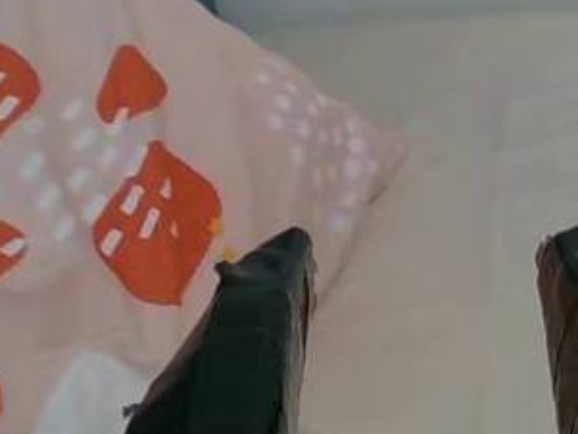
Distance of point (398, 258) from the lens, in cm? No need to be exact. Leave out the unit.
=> 53
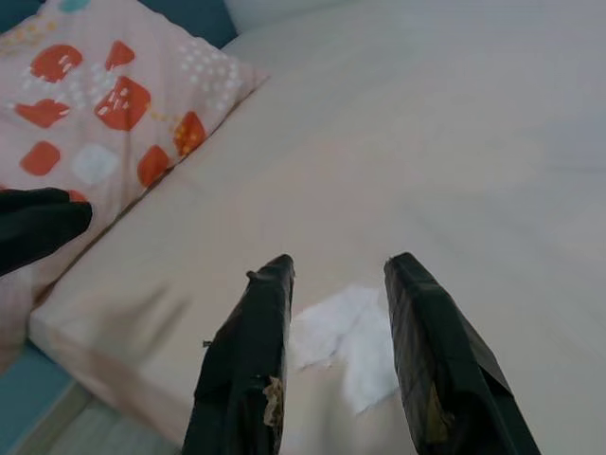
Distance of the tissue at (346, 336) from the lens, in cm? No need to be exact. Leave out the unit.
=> 27
